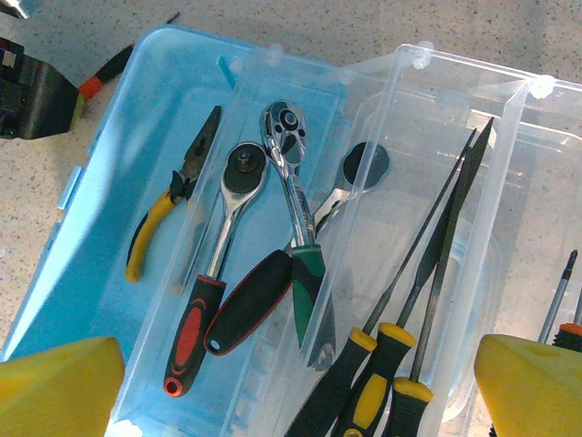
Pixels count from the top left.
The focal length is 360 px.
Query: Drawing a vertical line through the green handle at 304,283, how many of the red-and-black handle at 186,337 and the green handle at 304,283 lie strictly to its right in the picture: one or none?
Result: none
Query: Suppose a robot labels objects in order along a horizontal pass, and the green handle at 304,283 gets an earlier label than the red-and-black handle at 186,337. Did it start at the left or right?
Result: right
